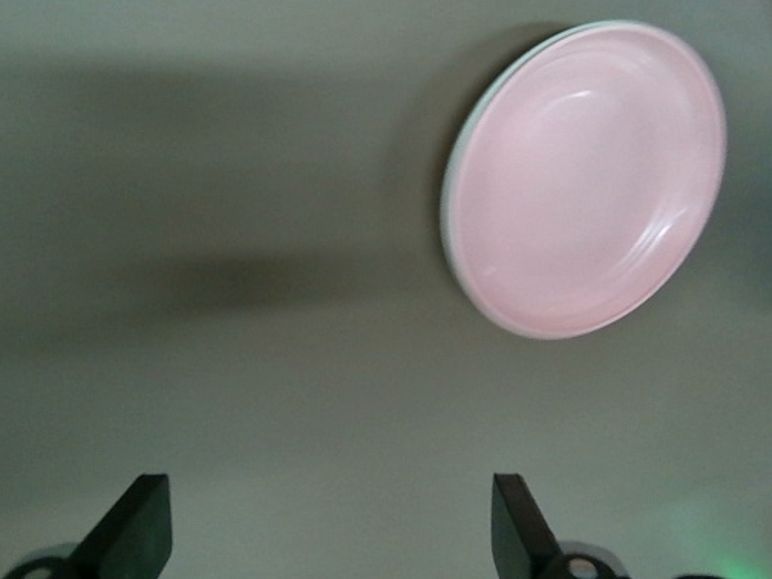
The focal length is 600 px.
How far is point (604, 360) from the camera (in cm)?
48.1
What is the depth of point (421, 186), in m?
0.362
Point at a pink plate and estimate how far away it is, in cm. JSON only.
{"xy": [581, 187], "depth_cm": 38.9}
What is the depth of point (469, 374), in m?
0.438
